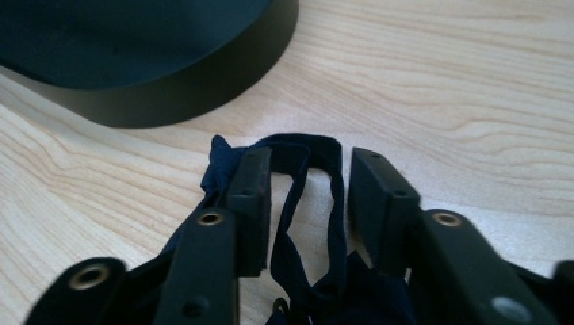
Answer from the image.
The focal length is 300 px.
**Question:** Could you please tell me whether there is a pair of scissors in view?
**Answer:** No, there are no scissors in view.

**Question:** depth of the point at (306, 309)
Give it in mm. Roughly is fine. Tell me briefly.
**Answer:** Around 81 millimeters.

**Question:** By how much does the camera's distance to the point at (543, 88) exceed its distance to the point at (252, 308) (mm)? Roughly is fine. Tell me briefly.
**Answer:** Estimated 23 millimeters.

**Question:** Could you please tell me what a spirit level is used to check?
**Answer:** Whether a surface is level

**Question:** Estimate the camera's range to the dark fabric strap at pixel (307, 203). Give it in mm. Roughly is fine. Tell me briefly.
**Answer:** Roughly 113 millimeters from the viewpoint.

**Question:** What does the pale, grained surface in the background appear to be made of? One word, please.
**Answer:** Wood

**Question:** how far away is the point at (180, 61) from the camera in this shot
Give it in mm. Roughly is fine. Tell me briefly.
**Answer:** About 158 millimeters from the camera.

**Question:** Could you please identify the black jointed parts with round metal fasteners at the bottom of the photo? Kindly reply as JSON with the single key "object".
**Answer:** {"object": "gripper fingers"}

